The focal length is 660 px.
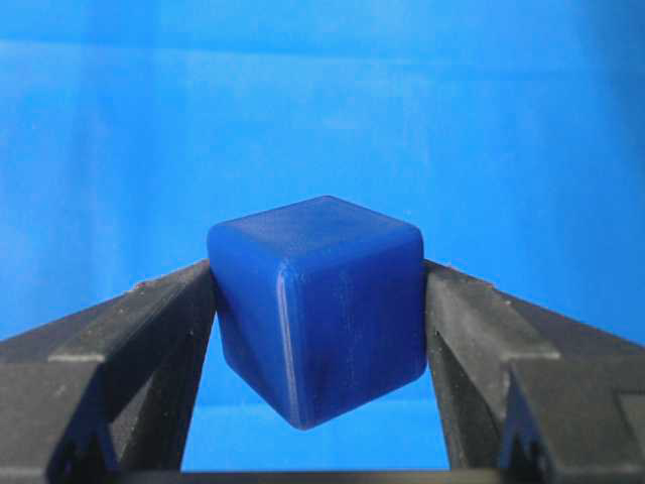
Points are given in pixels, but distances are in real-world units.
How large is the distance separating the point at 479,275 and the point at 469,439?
353 millimetres

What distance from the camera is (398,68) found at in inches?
20.97

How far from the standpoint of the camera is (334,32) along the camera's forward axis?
0.544 meters

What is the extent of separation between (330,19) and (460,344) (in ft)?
1.583

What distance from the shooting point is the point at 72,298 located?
17.13 inches

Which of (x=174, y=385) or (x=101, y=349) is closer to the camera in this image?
(x=101, y=349)

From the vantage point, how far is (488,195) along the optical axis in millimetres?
487

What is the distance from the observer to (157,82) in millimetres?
512

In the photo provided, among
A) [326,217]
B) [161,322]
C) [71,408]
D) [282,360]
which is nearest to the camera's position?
[71,408]

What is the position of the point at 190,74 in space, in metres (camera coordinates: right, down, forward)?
(-0.100, -0.140, 0.517)

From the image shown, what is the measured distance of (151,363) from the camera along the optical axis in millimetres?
107

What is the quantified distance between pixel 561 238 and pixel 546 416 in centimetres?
42.2

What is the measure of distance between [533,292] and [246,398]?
0.691 ft

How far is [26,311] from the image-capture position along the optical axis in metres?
0.430

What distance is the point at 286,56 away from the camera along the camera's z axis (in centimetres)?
53.1

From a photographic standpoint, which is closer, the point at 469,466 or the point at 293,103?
the point at 469,466

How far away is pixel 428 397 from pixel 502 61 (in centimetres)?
28.8

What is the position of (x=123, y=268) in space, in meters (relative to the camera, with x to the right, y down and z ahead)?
(-0.132, 0.012, 0.446)

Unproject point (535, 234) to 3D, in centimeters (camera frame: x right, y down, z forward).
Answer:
(15.9, -1.2, 47.7)

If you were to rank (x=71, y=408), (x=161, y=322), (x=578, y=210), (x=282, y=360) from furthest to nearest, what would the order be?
(x=578, y=210)
(x=282, y=360)
(x=161, y=322)
(x=71, y=408)

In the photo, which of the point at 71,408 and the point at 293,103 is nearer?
the point at 71,408

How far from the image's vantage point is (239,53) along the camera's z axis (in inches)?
20.81

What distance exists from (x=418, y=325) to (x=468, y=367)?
0.087 feet
